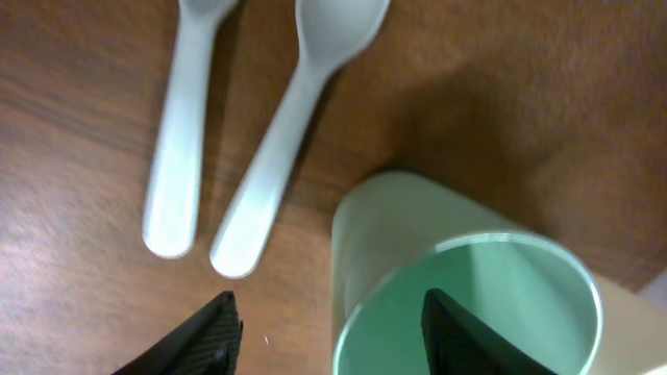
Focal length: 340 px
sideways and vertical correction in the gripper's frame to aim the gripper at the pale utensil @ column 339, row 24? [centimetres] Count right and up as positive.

0.2, 7.2

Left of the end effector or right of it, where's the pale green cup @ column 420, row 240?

right

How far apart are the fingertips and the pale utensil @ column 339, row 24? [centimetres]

10.6

